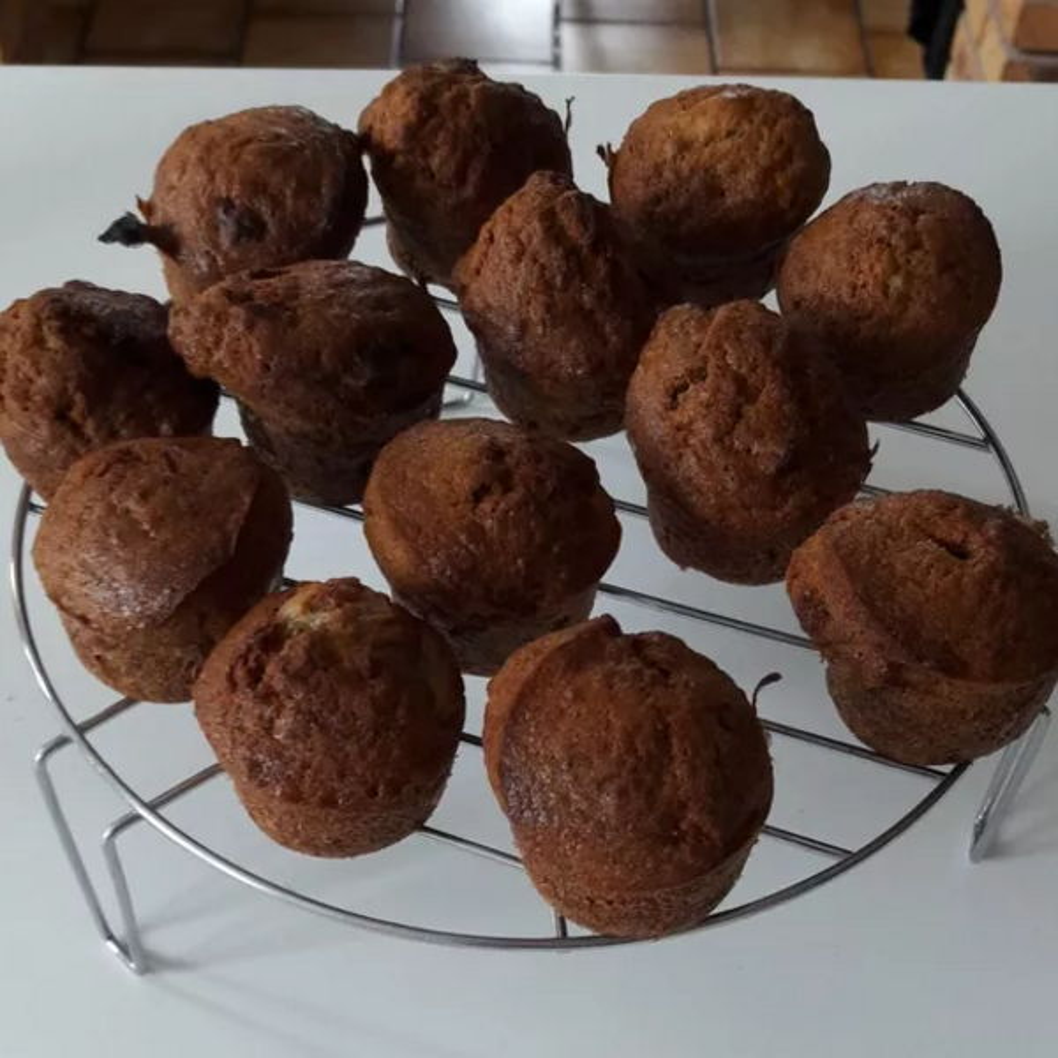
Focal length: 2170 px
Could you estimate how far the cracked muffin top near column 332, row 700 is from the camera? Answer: 488 millimeters
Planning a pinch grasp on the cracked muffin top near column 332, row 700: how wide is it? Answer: 60 millimeters
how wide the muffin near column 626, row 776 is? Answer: 59 millimeters
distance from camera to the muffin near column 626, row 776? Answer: 474 millimeters
